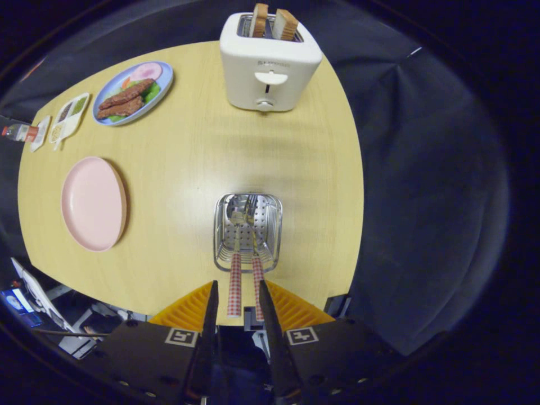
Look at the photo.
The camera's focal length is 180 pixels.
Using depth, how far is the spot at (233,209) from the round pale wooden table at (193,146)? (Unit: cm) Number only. 14.9
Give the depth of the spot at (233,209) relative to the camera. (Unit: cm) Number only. 27.1
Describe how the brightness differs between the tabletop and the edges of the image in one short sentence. The tabletop is brightly lit, while the edges of the image fall off into darkness.
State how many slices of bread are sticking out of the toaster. Two slices
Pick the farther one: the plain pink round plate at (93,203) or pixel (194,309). plain pink round plate at (93,203)
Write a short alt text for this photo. Gripper above a table with toaster, food and utensil basket
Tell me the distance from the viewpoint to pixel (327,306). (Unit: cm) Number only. 32.0
